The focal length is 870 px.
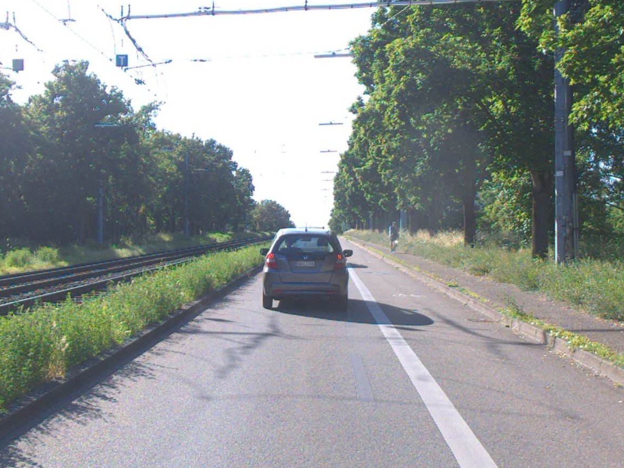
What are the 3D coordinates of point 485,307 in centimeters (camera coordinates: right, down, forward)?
(343, 139, 1716)

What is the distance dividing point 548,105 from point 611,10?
1044cm

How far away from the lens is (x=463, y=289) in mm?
20747

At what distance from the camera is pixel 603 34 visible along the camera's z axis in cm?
1695

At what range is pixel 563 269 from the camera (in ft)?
66.2

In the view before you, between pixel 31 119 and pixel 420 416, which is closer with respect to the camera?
pixel 420 416

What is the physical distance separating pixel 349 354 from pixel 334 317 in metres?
4.59

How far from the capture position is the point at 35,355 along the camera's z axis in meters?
7.88

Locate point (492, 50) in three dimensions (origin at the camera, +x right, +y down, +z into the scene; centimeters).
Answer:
(517, -501, 2478)

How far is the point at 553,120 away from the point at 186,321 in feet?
45.2

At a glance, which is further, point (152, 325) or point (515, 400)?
point (152, 325)

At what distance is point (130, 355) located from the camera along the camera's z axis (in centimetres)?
1027

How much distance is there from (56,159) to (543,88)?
43368mm

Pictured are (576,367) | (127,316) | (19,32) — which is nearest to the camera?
(576,367)

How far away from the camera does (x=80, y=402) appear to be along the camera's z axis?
767cm

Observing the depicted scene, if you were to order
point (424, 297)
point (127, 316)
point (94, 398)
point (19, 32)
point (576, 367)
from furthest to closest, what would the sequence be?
point (19, 32)
point (424, 297)
point (127, 316)
point (576, 367)
point (94, 398)

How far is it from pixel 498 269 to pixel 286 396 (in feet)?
56.3

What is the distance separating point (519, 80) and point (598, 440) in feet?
65.2

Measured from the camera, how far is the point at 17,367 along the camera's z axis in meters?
7.67

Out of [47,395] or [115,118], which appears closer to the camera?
[47,395]

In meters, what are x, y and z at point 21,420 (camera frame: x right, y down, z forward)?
(-2.20, 1.34, 6.52)

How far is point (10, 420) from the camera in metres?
6.39

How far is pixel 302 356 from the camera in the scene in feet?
34.6
